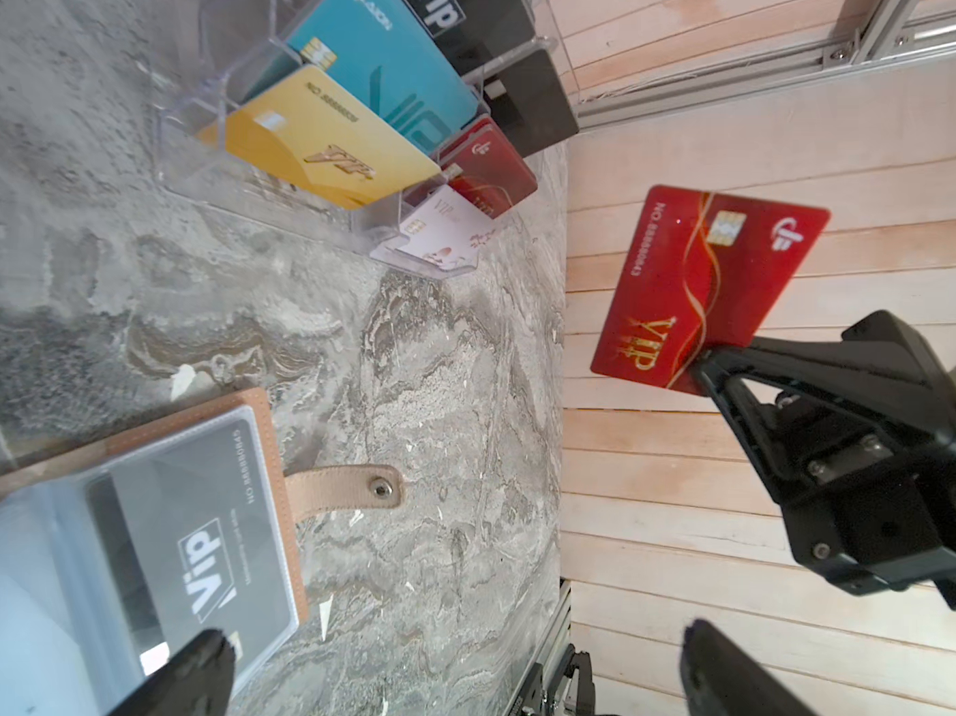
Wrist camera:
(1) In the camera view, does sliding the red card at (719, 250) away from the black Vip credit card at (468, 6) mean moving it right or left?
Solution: Right.
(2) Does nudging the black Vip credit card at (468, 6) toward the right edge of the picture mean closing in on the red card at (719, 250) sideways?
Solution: Yes.
